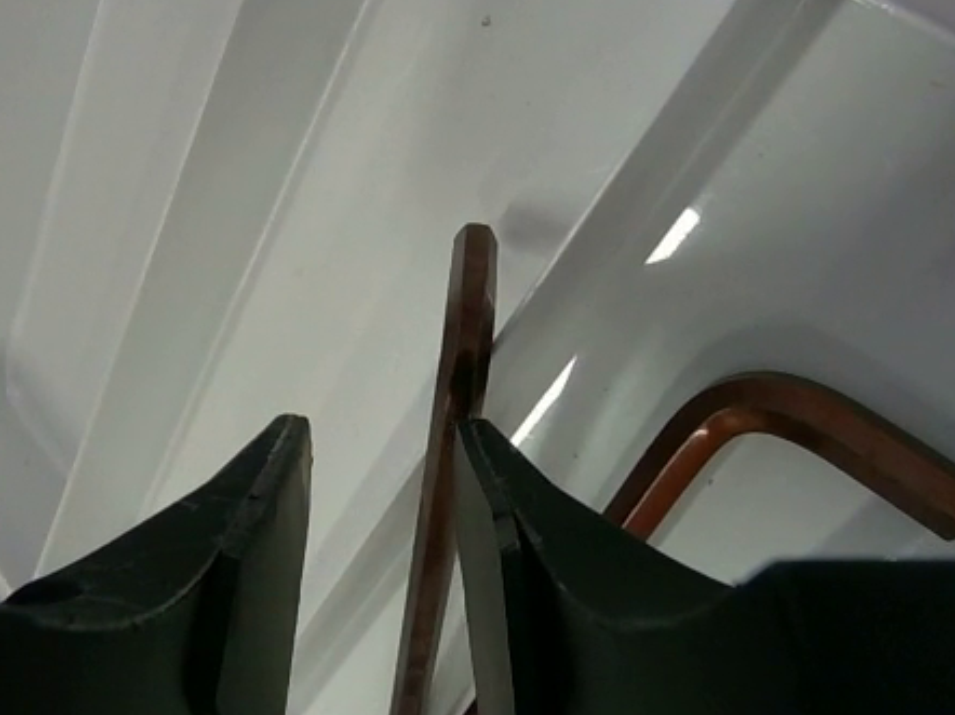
> How far laterally do the gripper fingers have to travel to be aligned with the brown L-shaped hex key at pixel <787, 407>?
7.1 centimetres right.
